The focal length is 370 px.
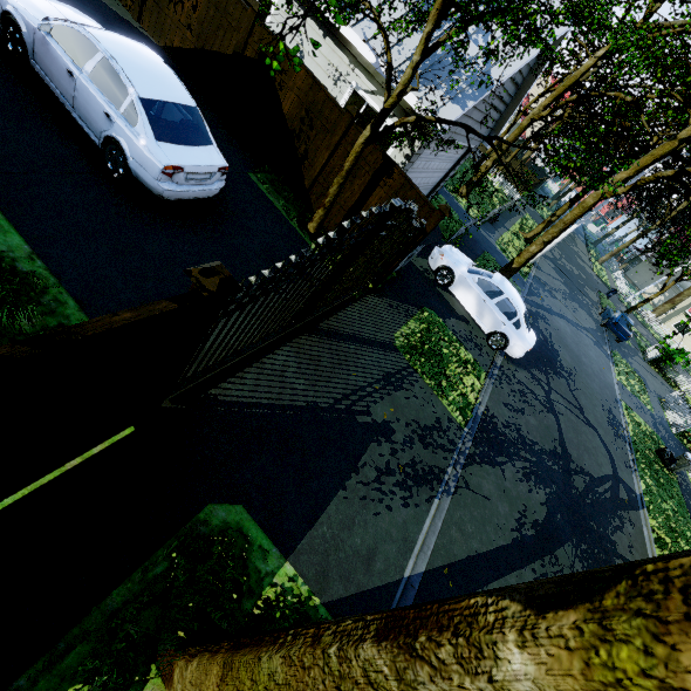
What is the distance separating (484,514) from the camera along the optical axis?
24.7 feet

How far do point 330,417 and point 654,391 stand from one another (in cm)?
2659

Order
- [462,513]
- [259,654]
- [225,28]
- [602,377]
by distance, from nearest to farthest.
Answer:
1. [259,654]
2. [462,513]
3. [225,28]
4. [602,377]

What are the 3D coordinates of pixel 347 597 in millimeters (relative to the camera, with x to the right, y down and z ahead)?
(20, 3325, 4847)

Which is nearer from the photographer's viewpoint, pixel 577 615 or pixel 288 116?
pixel 577 615

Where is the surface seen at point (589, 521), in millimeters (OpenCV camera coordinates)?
(6414, 4650, 9931)

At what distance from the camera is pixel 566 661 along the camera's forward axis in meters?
1.03

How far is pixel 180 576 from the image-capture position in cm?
359

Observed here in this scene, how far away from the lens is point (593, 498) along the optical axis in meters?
10.8

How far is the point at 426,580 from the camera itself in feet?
19.1

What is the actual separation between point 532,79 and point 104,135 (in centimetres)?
1194

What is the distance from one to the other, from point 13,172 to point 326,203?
5.61 metres

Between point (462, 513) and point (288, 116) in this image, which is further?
point (288, 116)

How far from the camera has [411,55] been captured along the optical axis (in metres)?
9.18

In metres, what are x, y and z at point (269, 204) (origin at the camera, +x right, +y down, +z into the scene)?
(-1.81, -3.36, 8.99)

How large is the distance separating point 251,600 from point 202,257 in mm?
5286

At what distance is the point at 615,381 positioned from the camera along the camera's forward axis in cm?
2041

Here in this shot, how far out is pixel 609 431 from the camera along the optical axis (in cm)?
1506

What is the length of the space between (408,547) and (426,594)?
680 mm

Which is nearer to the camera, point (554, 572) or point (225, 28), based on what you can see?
point (554, 572)

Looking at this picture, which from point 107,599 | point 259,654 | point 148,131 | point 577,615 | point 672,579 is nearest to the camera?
point 672,579

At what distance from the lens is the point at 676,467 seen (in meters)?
16.3

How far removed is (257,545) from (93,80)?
294 inches
